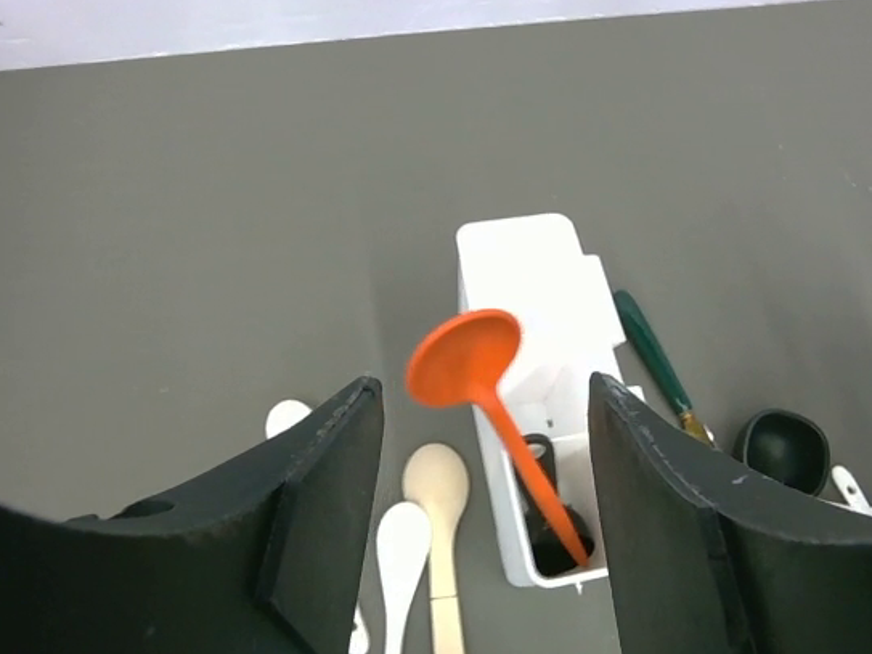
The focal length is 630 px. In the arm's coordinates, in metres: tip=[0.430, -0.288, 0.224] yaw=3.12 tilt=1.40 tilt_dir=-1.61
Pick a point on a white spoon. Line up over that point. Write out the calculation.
White spoon: at (403, 529)
Spot straight below the gripper: (451, 537)
Error right in the image ≈ -0.024 m
Error up in the image ≈ 0.002 m
Image right, in the arm's axes = (cos(yaw), sin(yaw)) = (cos(3.12), sin(3.12)) = (-1.000, 0.022)
Image up, in the arm's axes = (-sin(yaw), cos(yaw)) = (-0.022, -1.000)
Move = error right × image right + error up × image up = -0.024 × (-1.000, 0.022) + 0.002 × (-0.022, -1.000) = (0.024, -0.003) m
Goal = tip + move = (0.430, -0.288) + (0.024, -0.003) = (0.454, -0.291) m
Distance to move = √(0.024² + (-0.003)²) = 0.024 m
Lined up before the move (within 0.02 m)? 0.024 ≥ 0.02, so no
